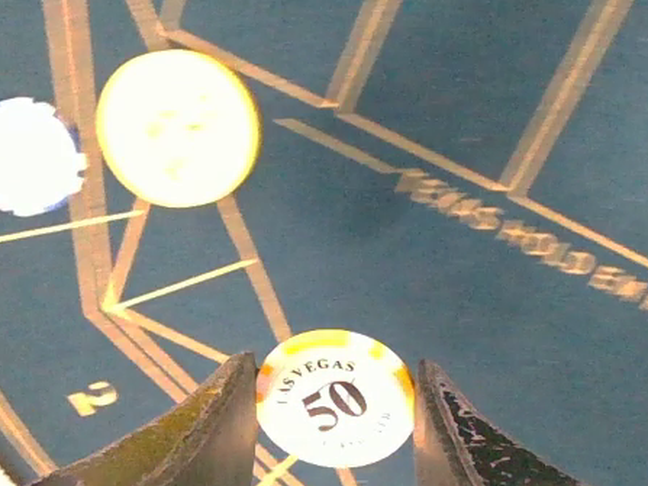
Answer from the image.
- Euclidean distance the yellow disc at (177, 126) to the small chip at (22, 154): 6.1 centimeters
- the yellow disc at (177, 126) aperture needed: 5.8 centimeters
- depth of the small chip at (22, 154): 22.1 centimeters
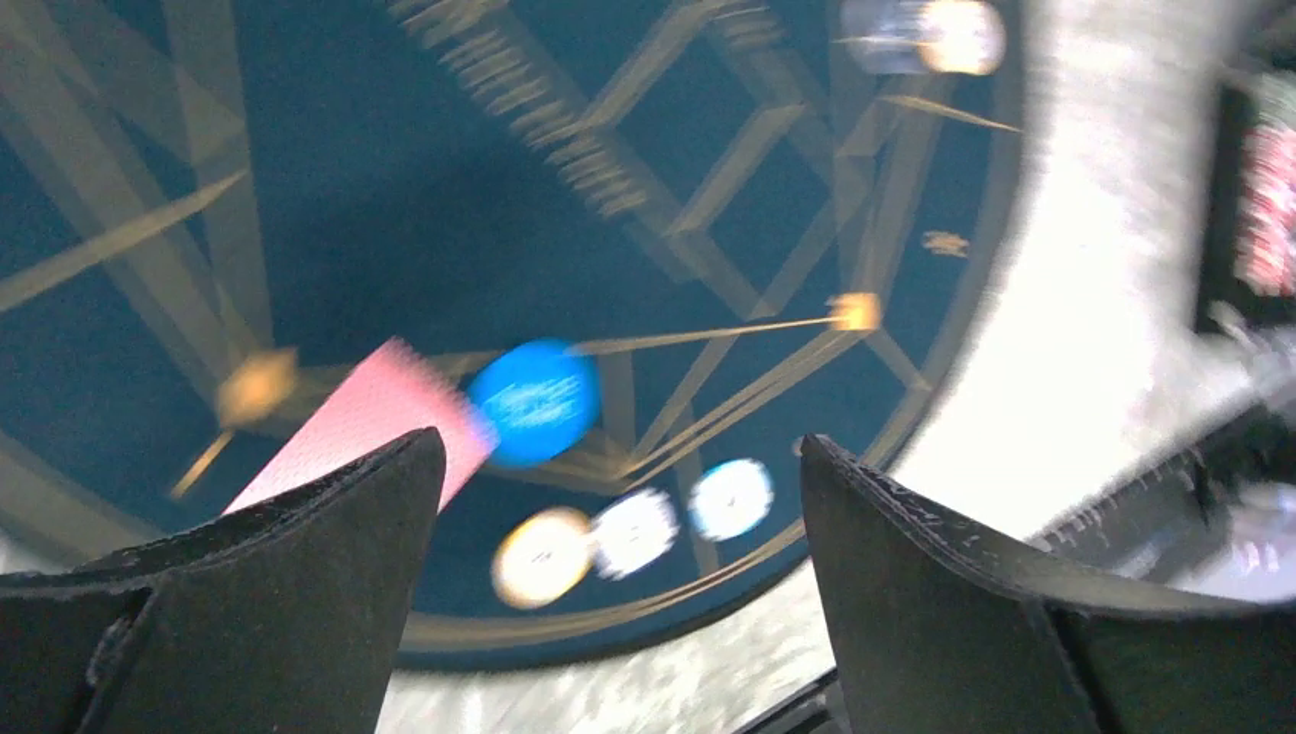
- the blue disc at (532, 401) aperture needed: 5.2 centimeters
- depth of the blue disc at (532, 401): 27.7 centimeters
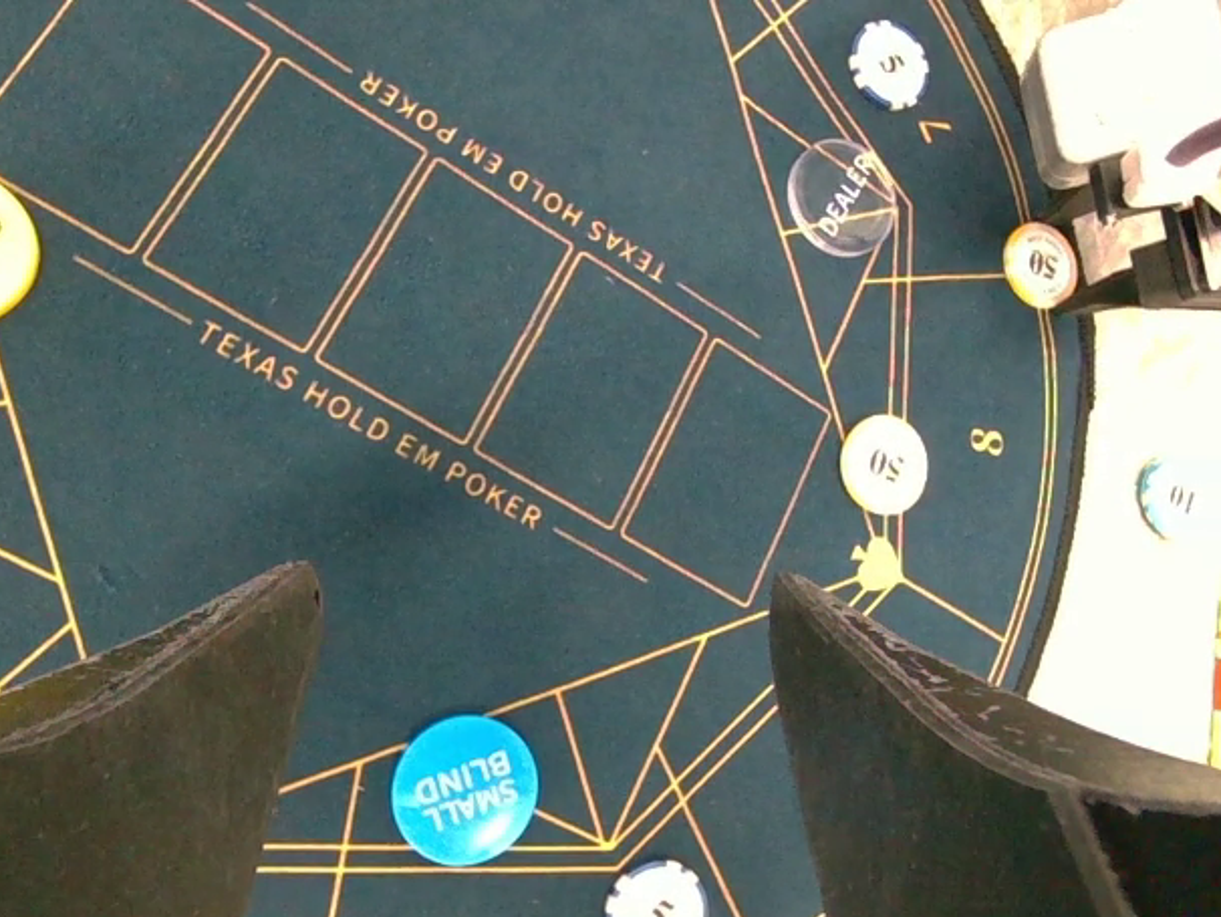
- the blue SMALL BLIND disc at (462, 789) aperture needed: 5.1 centimeters
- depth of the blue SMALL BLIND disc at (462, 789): 29.6 centimeters
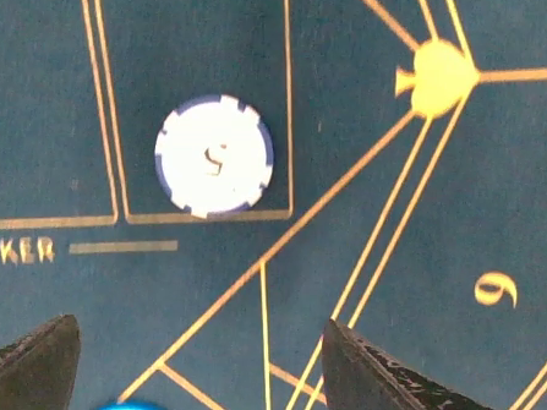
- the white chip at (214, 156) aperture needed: 3.9 centimeters
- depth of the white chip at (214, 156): 17.9 centimeters
